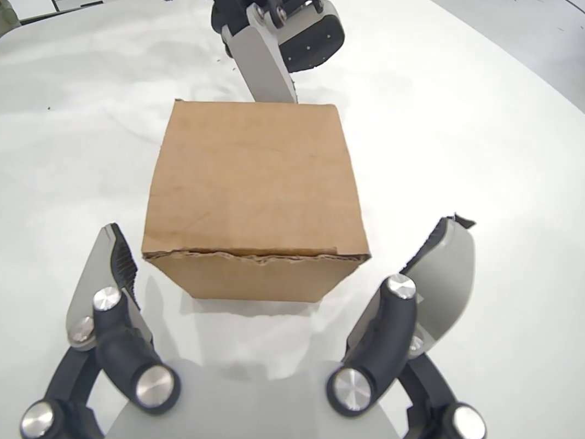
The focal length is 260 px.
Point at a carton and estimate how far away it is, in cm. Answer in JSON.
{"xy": [258, 186], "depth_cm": 9.0}
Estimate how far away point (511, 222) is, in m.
0.189
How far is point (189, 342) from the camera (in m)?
0.154
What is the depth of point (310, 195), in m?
0.088
